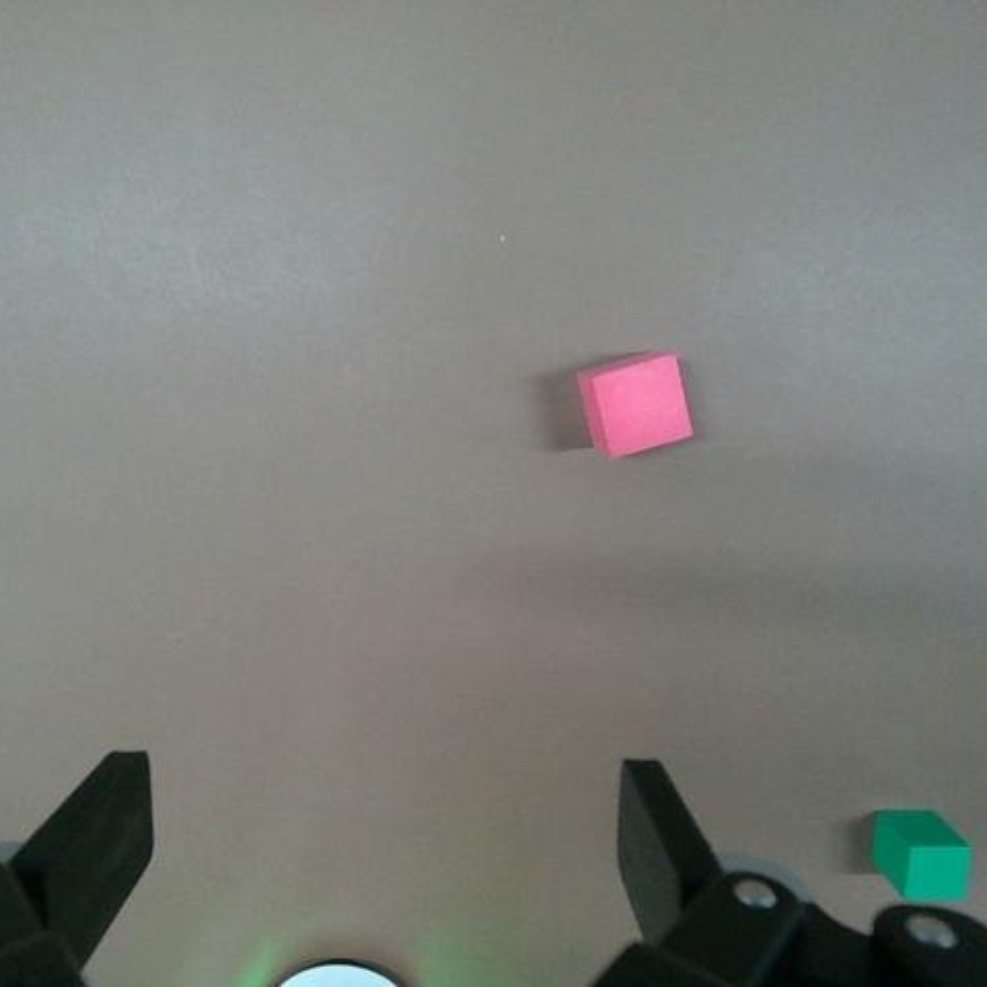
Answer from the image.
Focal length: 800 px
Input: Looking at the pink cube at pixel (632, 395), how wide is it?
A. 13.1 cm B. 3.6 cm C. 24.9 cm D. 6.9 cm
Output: D
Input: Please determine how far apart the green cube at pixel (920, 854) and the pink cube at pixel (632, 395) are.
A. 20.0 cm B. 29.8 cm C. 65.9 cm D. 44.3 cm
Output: D
